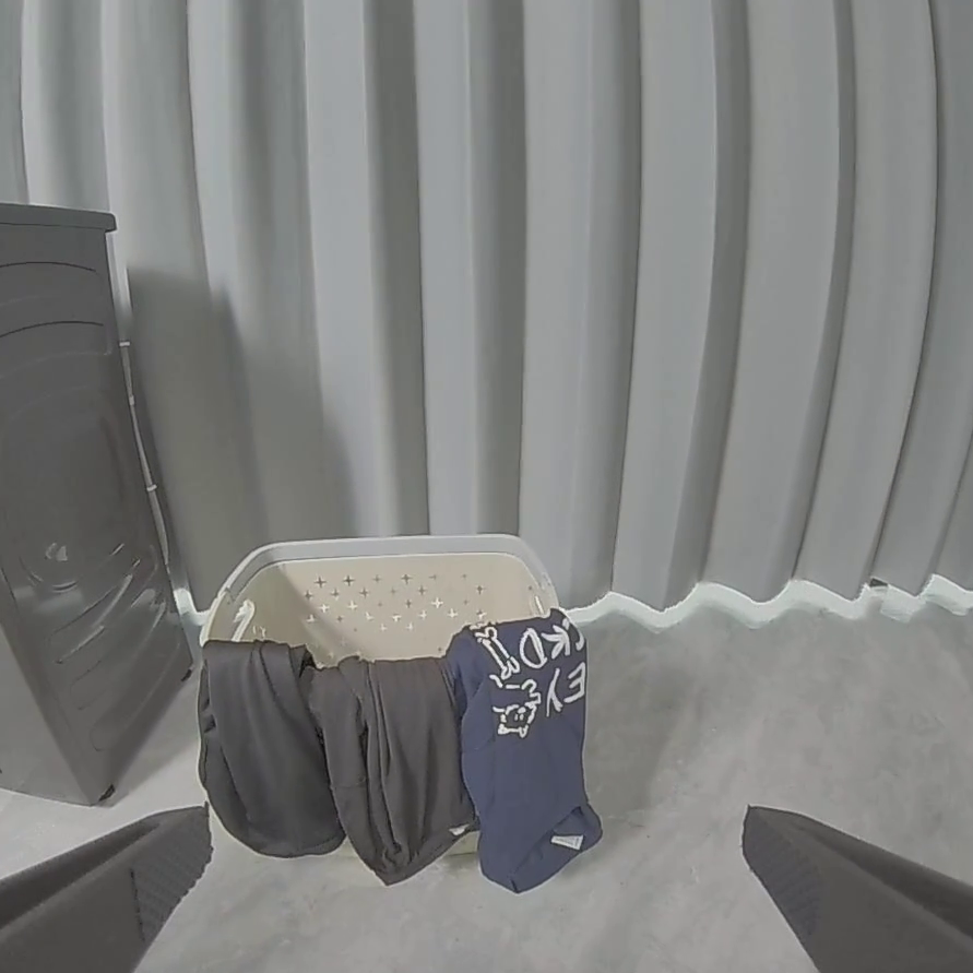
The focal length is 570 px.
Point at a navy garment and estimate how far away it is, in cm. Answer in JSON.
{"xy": [517, 678], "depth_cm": 50.6}
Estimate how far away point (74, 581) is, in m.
0.705
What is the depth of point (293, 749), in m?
0.523
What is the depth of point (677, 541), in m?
1.112
